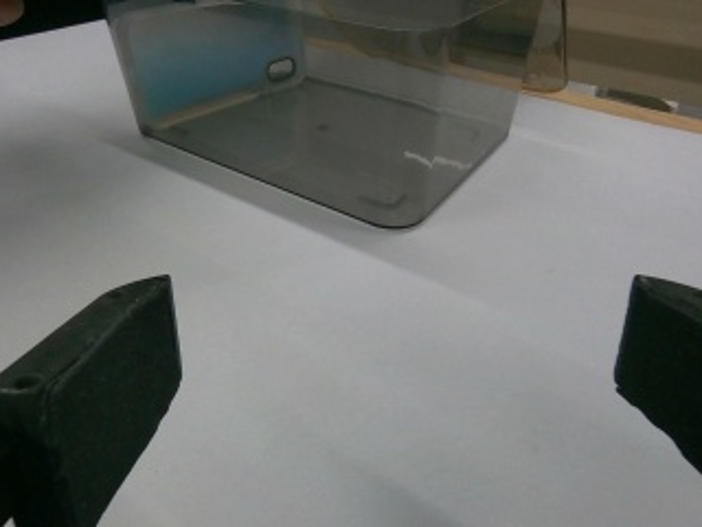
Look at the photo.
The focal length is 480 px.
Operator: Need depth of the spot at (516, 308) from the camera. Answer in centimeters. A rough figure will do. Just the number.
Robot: 21
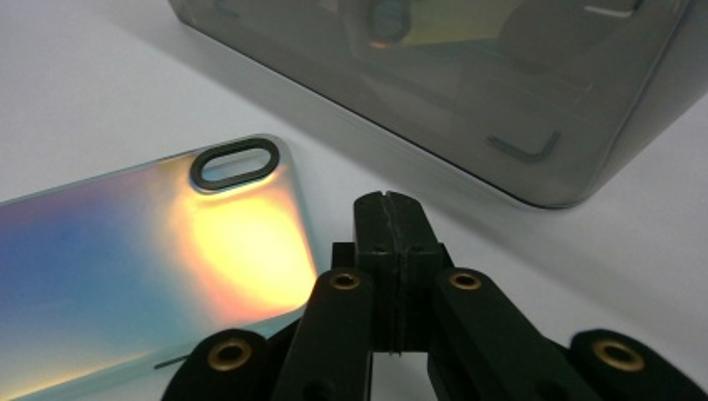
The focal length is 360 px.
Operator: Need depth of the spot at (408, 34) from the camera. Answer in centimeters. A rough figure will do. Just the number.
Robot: 10
